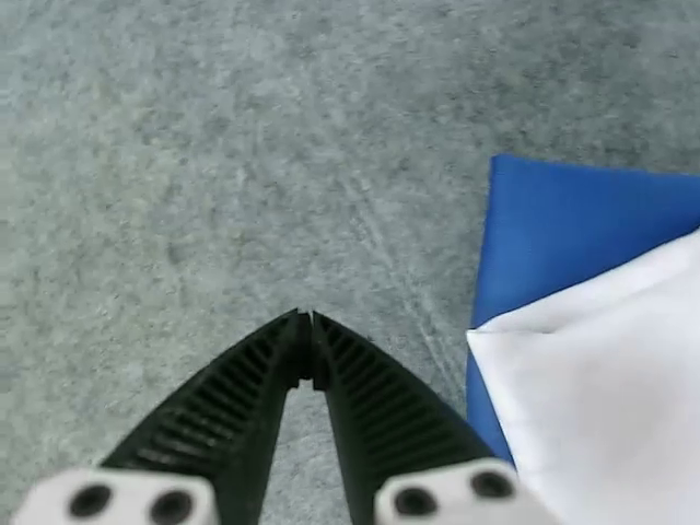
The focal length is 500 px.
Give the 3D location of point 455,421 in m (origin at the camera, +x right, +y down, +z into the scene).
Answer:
(0.021, 0.031, 0.093)

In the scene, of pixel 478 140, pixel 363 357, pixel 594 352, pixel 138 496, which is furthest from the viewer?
pixel 478 140

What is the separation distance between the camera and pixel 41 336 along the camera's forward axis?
0.911 ft

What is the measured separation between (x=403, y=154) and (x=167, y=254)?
0.13m

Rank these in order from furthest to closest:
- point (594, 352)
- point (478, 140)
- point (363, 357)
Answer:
point (478, 140)
point (594, 352)
point (363, 357)

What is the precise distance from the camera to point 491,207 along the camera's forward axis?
0.22m

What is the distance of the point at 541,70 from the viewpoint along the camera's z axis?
0.764 feet

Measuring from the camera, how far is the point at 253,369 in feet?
0.35

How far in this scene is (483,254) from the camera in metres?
0.22

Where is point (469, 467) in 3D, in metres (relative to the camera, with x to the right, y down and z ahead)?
(0.020, 0.034, 0.081)

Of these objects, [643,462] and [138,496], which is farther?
[643,462]

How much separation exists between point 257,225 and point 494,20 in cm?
15.1

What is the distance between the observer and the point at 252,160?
0.837 feet

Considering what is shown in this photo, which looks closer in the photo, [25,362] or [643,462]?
[643,462]

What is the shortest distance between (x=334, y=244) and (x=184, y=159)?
91 millimetres

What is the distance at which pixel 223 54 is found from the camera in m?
0.26

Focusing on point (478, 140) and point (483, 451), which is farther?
point (478, 140)

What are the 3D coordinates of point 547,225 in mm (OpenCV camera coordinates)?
(86, -13, 212)

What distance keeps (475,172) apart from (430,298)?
65 millimetres

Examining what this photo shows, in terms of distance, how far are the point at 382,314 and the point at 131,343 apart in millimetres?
136

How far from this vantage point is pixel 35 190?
27.6 cm

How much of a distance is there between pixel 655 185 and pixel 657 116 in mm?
45

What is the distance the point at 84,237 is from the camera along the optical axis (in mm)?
272
